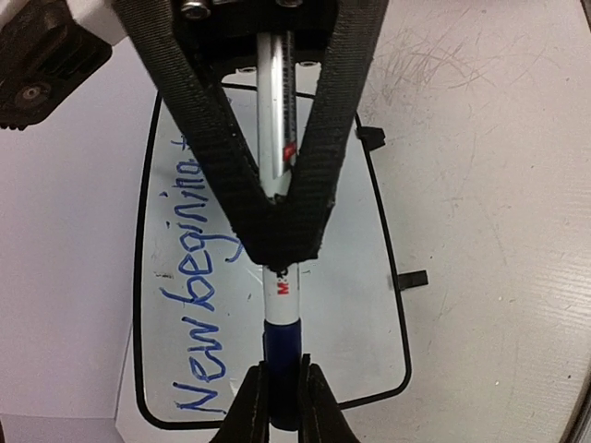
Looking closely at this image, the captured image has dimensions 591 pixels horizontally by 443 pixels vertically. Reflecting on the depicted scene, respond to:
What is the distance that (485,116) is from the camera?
260 mm

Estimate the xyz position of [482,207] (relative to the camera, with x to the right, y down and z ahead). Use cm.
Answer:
(17.4, -0.8, 24.5)

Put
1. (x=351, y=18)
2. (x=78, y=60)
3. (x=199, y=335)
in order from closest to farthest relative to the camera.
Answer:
(x=351, y=18)
(x=78, y=60)
(x=199, y=335)

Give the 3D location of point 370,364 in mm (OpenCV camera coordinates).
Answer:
(65, 116, 221)

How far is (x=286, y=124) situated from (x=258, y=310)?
0.555ft

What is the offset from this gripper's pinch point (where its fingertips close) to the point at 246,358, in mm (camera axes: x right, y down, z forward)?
(-29, 46, 106)

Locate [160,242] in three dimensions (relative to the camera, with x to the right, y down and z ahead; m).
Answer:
(-0.092, 0.019, 0.216)

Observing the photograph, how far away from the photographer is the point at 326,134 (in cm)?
6.8

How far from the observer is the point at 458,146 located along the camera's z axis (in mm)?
274

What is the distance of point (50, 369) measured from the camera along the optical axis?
1.661 ft

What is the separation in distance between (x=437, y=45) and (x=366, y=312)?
0.318 metres

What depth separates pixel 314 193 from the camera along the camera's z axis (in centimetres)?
7.3

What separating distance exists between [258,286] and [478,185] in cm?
21.4

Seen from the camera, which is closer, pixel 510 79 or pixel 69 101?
pixel 510 79

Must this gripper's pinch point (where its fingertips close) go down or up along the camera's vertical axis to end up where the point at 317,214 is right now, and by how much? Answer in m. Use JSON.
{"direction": "up", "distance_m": 0.052}

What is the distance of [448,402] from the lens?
8.35 inches

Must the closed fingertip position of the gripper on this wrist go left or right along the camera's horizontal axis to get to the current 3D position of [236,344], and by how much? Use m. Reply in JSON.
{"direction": "left", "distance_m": 0.035}

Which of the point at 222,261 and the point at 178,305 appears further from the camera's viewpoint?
the point at 222,261

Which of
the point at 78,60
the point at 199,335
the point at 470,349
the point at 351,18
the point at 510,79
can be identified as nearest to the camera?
the point at 351,18

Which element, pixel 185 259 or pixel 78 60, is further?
pixel 185 259

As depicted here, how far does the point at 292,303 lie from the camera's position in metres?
0.084

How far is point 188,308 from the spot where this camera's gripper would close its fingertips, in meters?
0.129

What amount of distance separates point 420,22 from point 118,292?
75.8 cm

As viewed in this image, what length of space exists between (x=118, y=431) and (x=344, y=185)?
0.762 m

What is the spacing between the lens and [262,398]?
72 mm

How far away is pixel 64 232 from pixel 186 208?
0.477 meters

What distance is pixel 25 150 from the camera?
1.463 ft
